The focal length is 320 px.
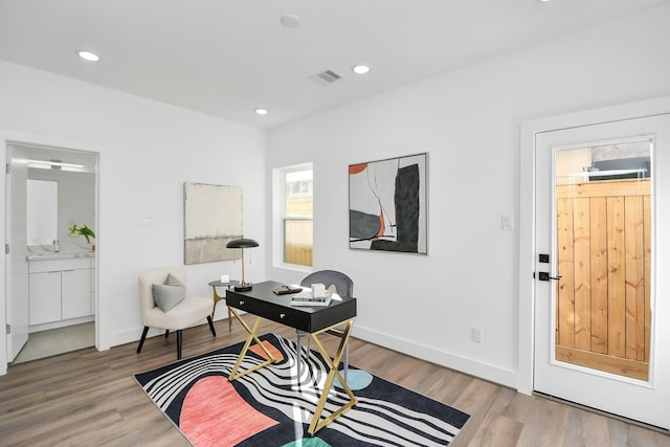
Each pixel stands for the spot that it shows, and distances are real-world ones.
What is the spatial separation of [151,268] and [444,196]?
135 inches

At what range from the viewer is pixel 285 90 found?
11.5 feet

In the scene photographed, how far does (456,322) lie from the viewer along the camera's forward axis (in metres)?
3.02

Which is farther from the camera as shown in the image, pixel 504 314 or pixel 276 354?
pixel 276 354

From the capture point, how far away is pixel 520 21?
2.28m

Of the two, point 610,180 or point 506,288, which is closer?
point 610,180

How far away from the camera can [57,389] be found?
2.64 metres

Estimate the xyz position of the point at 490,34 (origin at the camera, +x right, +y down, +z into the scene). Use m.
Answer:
(1.18, -1.43, 2.44)

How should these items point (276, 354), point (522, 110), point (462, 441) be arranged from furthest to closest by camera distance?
1. point (276, 354)
2. point (522, 110)
3. point (462, 441)

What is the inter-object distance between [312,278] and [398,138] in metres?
1.73

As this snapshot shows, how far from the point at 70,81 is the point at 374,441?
4.21 metres

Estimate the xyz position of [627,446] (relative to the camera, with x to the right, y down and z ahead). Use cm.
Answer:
(178, 136, 196)

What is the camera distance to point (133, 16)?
2.23m

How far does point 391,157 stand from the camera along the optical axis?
3.49 metres

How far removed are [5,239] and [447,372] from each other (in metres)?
4.22

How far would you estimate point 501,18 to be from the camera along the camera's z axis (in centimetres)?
225

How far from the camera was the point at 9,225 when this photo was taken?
2.99 m

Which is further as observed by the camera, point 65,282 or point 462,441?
point 65,282

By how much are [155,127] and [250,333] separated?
8.99ft

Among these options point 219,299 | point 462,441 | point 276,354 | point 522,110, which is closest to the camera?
point 462,441

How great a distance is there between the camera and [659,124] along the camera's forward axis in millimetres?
2104

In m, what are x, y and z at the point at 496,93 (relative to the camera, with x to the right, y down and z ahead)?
(1.40, -1.12, 2.78)

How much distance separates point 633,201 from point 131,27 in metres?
3.78
